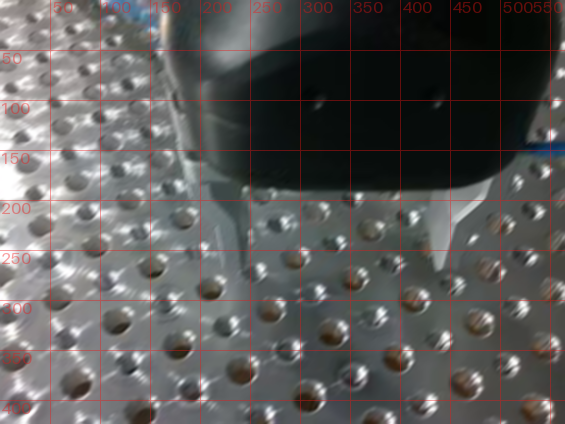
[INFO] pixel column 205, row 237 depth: 178 millimeters
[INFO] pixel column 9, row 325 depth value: 159 millimeters
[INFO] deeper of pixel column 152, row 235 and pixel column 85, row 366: Pixel column 152, row 235
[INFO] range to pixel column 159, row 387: 148 millimeters
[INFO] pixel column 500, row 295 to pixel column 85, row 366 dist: 126 millimeters
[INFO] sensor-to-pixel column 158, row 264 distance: 175 millimeters
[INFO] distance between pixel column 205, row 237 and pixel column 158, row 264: 17 millimeters
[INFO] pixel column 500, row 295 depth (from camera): 167 millimeters
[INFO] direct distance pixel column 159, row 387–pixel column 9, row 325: 49 millimeters
